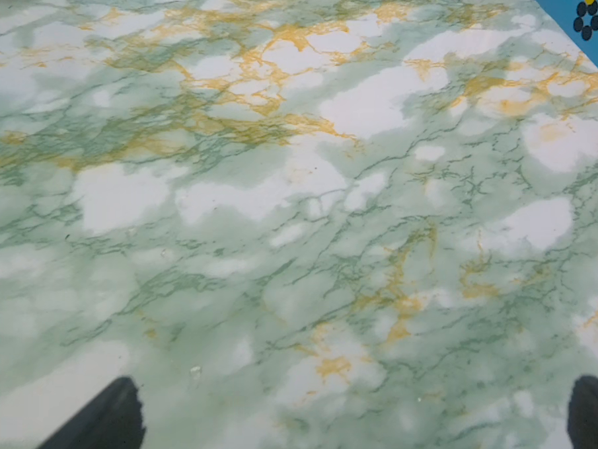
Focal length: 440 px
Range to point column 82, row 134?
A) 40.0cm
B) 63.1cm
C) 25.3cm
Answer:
C)
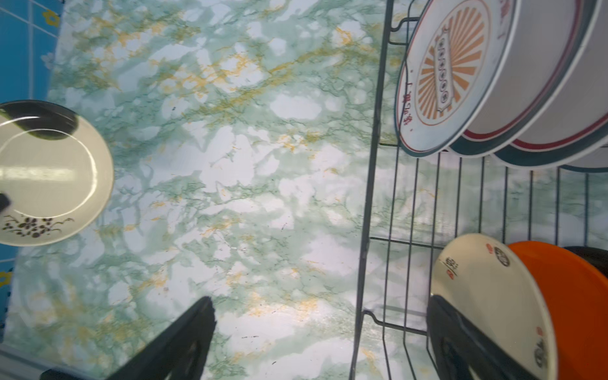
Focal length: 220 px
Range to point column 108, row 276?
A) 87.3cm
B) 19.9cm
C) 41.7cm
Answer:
C)
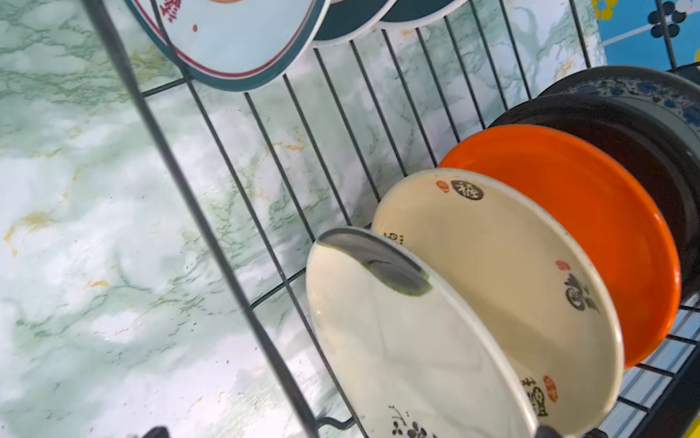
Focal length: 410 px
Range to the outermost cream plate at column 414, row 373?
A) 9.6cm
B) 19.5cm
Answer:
B)
